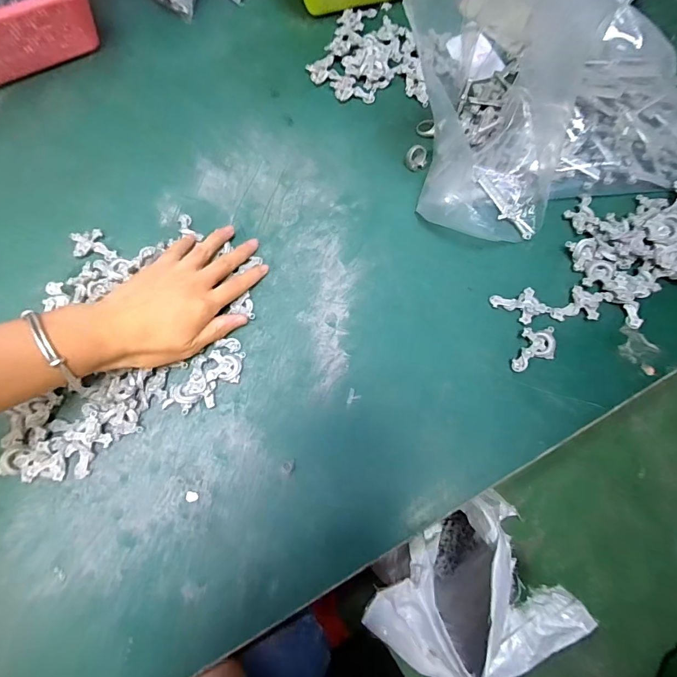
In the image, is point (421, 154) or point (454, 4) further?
point (454, 4)

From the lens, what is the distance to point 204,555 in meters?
0.33

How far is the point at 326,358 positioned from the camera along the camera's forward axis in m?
0.37

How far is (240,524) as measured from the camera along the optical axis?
33.1cm

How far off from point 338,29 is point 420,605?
0.79 metres

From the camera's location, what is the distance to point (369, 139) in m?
0.46

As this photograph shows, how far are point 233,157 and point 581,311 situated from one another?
380mm

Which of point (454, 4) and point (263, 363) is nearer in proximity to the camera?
point (263, 363)

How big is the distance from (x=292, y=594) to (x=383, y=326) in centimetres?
21.9

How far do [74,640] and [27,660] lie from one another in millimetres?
34

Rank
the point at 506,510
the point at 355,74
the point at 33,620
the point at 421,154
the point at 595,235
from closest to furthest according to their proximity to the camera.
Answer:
the point at 33,620, the point at 595,235, the point at 421,154, the point at 355,74, the point at 506,510

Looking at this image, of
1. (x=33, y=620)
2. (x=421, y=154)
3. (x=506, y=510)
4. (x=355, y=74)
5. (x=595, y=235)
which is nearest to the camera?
(x=33, y=620)

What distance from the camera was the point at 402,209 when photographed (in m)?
0.42

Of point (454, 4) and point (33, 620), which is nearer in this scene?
point (33, 620)

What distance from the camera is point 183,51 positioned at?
50.6 cm

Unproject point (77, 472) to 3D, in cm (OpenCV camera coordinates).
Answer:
(-21.0, 10.8, 35.0)

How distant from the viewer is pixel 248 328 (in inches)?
15.21

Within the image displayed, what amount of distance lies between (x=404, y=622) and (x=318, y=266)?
55.0cm

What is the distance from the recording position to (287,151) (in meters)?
0.46

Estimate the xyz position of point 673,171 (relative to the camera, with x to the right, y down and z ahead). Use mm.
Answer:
(342, -170, 421)

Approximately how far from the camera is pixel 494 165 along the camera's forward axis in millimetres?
426

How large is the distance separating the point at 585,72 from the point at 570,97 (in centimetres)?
4.6

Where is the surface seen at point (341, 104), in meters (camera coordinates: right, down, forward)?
(0.003, -0.264, 0.476)
